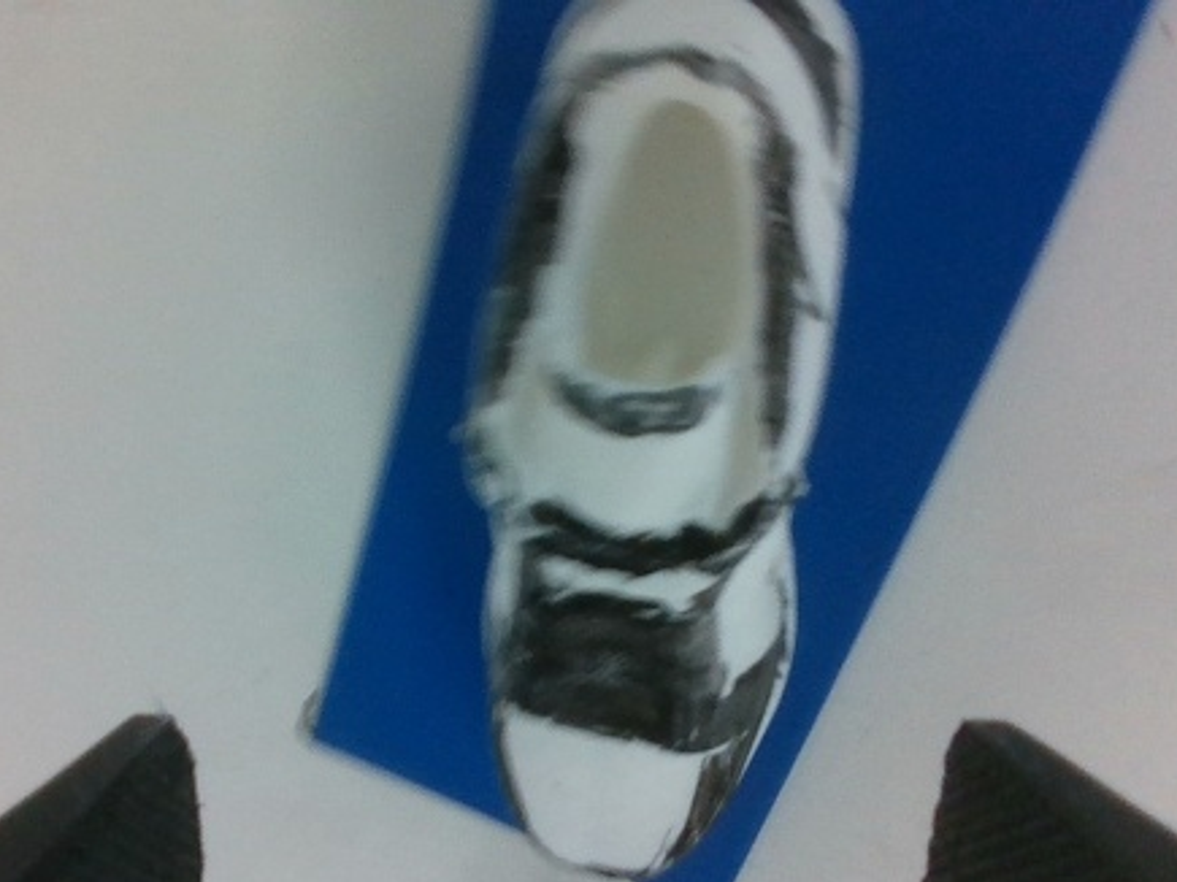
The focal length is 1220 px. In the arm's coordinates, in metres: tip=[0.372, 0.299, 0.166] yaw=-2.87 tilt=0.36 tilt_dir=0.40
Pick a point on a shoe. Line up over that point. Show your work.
Shoe: at (645, 604)
Spot straight below the gripper: (715, 515)
Error right in the picture ≈ -0.010 m
Error up in the picture ≈ -0.016 m
Picture right, in the arm's axes = (cos(yaw), sin(yaw)) = (cos(-2.87), sin(-2.87)) = (-0.963, -0.268)
Picture up, in the arm's axes = (-sin(yaw), cos(yaw)) = (0.268, -0.963)
Move = error right · picture right + error up · picture up = -0.010 · (-0.963, -0.268) + (-0.016) · (0.268, -0.963) = (0.005, 0.018) m
Goal = tip + move = (0.372, 0.299) + (0.005, 0.018) = (0.377, 0.317) m
Distance to move = √(0.005² + 0.018²) = 0.019 m
Already lined up (within 0.02 m)? 0.019 < 0.02, so yes
